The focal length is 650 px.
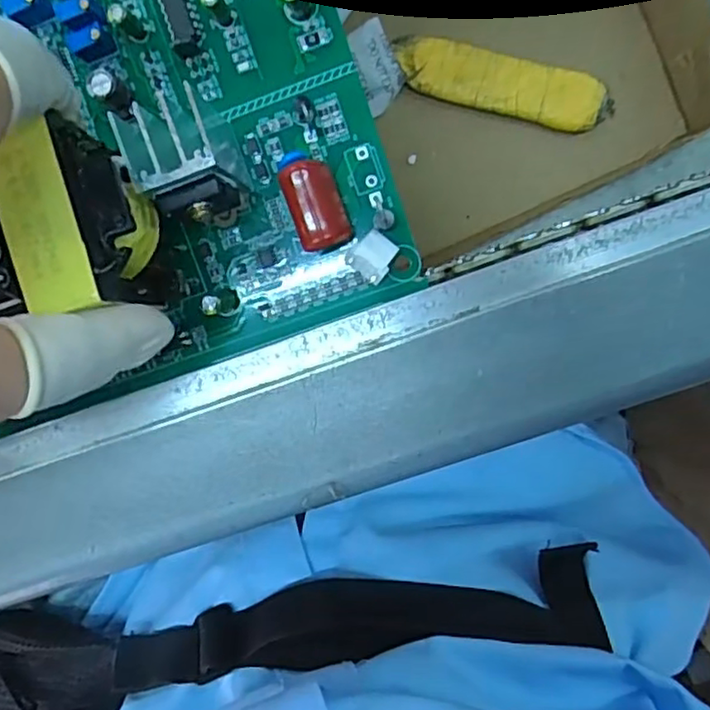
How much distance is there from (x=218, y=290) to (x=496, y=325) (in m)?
0.079

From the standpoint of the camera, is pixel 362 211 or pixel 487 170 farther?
pixel 487 170

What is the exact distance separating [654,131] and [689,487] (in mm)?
558

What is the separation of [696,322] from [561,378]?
0.036m

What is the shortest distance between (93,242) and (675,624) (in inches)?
13.08

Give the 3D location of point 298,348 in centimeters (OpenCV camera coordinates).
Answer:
(-1.6, -0.2, 18.1)

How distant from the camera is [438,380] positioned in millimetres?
173

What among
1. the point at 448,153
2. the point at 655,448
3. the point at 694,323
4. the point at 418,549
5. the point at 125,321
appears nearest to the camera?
the point at 125,321

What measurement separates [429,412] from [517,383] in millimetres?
24

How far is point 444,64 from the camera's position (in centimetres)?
26.4

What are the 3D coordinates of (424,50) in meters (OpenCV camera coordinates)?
(0.028, -0.123, 0.264)

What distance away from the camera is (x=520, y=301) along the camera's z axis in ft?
0.558

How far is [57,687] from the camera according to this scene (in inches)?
12.78

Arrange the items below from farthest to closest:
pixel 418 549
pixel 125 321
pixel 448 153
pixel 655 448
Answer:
pixel 655 448, pixel 418 549, pixel 448 153, pixel 125 321

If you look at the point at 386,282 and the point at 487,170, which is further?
the point at 487,170

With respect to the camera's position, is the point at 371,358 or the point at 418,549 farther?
the point at 418,549

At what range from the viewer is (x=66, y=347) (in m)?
0.131

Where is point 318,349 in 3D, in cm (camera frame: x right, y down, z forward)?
(-1.0, -0.1, 18.0)

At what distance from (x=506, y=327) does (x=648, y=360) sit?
3.7 cm

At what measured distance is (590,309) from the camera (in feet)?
0.550

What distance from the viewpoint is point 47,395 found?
5.11 inches

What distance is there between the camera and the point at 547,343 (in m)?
0.170

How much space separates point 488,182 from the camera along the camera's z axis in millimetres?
277
